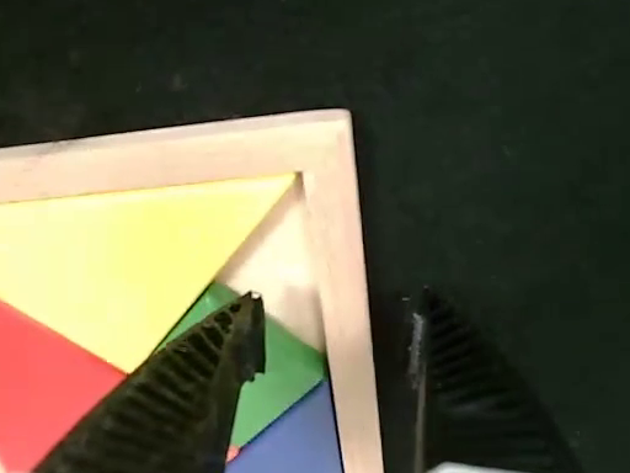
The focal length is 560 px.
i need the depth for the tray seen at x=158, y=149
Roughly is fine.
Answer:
12 cm
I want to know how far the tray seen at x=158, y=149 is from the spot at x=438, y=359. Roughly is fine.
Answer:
7 cm
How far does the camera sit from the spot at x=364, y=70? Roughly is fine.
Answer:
11 cm
